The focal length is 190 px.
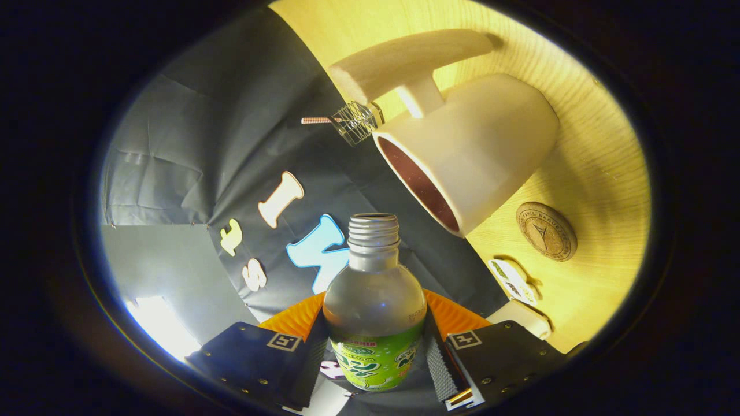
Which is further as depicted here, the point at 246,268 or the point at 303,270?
the point at 246,268

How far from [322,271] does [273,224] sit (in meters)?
0.355

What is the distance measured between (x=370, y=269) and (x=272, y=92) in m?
0.781

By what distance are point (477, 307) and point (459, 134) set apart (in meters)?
0.721

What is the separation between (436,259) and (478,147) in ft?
1.946

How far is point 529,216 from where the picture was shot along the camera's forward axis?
0.147m

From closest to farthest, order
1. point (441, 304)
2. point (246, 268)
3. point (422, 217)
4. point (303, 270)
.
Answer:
1. point (441, 304)
2. point (422, 217)
3. point (303, 270)
4. point (246, 268)

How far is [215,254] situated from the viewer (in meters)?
0.988

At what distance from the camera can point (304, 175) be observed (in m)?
0.761

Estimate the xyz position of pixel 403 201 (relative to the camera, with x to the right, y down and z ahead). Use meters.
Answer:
(0.096, -0.055, 0.636)

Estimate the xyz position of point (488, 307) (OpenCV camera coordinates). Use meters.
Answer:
(0.416, 0.390, 0.529)

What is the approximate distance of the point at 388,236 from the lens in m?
0.100

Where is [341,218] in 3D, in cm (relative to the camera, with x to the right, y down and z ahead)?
(-12.7, 1.3, 69.7)

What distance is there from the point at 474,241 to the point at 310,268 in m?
0.626

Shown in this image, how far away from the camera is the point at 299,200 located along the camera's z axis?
76.1 cm

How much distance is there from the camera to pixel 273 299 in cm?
79.5

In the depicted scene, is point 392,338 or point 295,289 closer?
point 392,338

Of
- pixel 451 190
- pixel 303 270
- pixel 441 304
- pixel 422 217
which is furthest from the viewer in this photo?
pixel 303 270

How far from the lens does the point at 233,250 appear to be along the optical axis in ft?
2.980

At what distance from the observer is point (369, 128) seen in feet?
1.300

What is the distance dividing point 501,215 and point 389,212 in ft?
1.476

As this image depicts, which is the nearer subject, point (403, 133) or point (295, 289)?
point (403, 133)

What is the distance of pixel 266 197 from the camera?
82.4 cm
